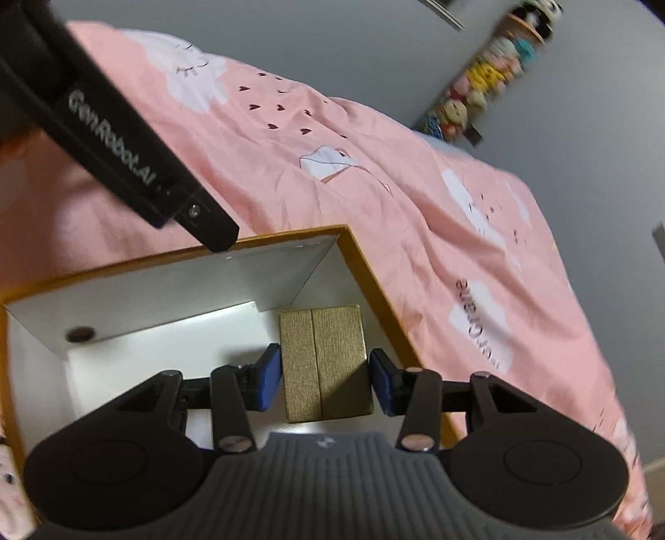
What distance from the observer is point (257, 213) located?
24.9 centimetres

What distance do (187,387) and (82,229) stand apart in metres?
0.173

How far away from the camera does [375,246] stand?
305mm

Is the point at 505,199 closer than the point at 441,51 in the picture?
Yes

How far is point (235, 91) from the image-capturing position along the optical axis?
1.150 ft

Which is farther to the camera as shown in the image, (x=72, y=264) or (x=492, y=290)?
(x=492, y=290)

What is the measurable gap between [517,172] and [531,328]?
1459mm

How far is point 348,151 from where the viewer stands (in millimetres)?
371

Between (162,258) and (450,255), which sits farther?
(450,255)

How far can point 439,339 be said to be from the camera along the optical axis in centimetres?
31.4

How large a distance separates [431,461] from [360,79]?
1.530 m

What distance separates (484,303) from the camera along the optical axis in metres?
0.370

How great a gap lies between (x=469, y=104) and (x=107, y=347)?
1.819m

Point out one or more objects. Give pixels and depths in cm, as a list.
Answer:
- orange box [361, 271]: 18.8 cm
- gold box [324, 366]: 12.6 cm

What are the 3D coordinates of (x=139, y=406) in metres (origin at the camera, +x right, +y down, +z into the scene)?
(-0.053, 0.034, 0.069)

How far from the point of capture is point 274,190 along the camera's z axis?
0.864ft

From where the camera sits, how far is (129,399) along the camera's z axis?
6.7 centimetres

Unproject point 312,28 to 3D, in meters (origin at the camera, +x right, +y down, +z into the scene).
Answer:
(-0.080, -1.008, 0.926)
